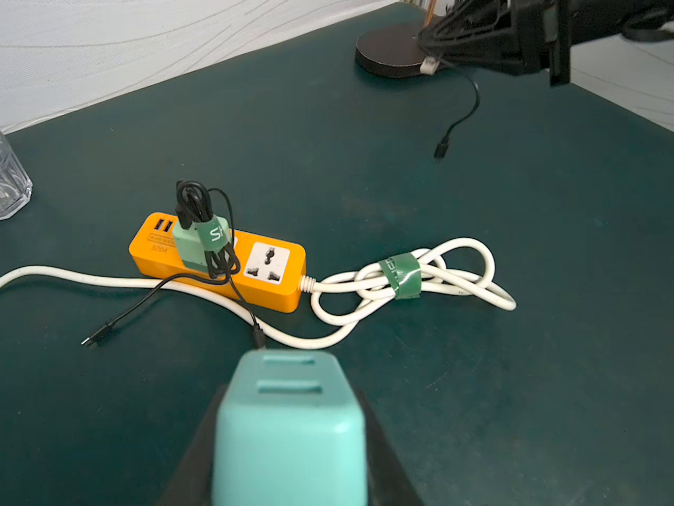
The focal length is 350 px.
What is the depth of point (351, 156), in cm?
42.7
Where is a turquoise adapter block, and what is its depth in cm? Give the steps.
Location: (289, 485)
Opposite edges: (215, 443), (365, 443)
Size in pixels = 365 − 215 = 150 px
Real size ≈ 2.8 cm
Depth = focal length × real size / size in pixels = 350 × 2.8 / 150 = 6.5 cm
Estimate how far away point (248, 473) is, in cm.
6.4
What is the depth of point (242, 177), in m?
0.410
